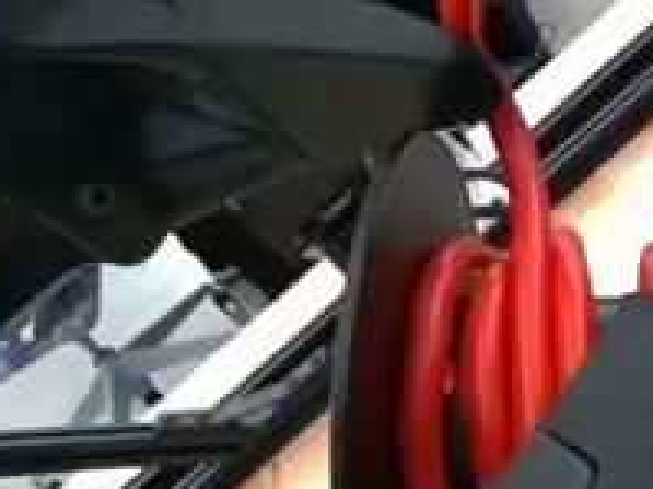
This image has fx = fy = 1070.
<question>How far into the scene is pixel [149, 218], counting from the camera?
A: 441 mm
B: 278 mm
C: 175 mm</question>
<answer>C: 175 mm</answer>
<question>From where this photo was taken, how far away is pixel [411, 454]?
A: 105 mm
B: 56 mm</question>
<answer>A: 105 mm</answer>
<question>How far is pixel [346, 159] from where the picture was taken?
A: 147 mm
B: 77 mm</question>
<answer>A: 147 mm</answer>
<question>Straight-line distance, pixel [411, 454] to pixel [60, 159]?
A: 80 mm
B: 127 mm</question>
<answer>A: 80 mm</answer>
